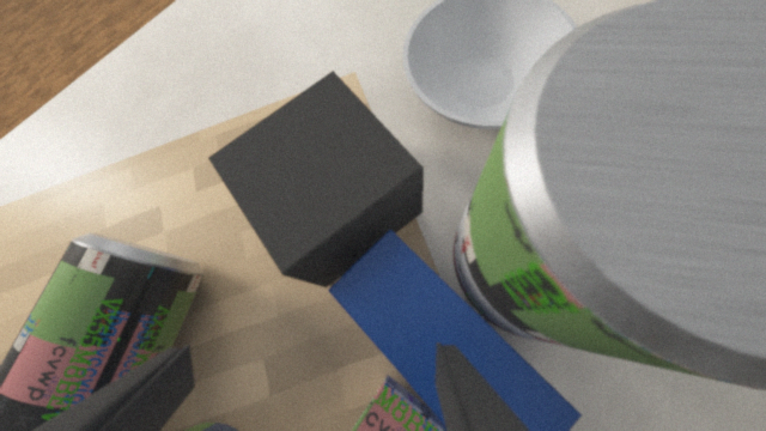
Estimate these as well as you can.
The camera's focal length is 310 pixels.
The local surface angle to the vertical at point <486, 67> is 90 degrees.
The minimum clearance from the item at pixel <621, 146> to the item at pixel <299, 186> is 20 millimeters.
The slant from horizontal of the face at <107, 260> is 20 degrees.
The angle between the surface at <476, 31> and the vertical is 55 degrees.
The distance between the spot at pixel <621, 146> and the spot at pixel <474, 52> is 164 millimeters.
